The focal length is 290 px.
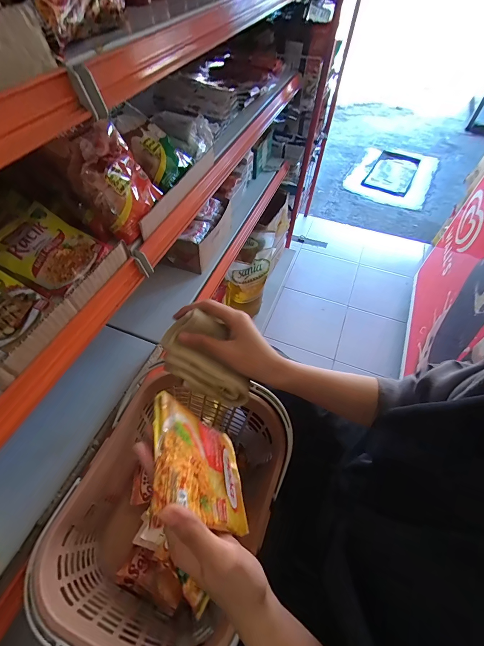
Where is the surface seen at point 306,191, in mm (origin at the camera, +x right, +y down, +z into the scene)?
(342, -697, 1599)

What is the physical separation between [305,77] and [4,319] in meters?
1.044

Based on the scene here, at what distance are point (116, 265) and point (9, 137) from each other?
0.594ft

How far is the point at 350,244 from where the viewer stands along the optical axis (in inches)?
68.64

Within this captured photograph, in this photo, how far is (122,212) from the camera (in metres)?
0.403

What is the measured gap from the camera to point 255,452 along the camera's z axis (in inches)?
27.33

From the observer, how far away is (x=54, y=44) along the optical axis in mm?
244

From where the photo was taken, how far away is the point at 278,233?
1.178m

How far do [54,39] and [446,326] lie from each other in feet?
3.166

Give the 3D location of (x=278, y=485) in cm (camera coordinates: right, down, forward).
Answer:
(5.9, 27.2, 48.1)

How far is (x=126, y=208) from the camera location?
40.4cm

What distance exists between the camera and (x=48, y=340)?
31.3 centimetres

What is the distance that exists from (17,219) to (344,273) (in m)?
1.417

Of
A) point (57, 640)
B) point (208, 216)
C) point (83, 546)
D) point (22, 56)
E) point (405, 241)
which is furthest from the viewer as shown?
point (405, 241)

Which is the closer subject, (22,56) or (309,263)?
(22,56)

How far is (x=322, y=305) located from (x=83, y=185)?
1.140 meters

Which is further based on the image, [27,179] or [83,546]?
[83,546]

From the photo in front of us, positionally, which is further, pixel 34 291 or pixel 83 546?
pixel 83 546

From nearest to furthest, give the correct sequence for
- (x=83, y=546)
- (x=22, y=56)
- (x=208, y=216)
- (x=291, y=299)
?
(x=22, y=56) → (x=83, y=546) → (x=208, y=216) → (x=291, y=299)

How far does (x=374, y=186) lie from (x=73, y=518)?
8.219 ft

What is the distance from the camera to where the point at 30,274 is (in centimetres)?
35.1

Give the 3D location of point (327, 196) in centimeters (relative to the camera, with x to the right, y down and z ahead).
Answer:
(61.6, -91.1, 217.8)

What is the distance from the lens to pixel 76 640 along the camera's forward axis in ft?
1.107
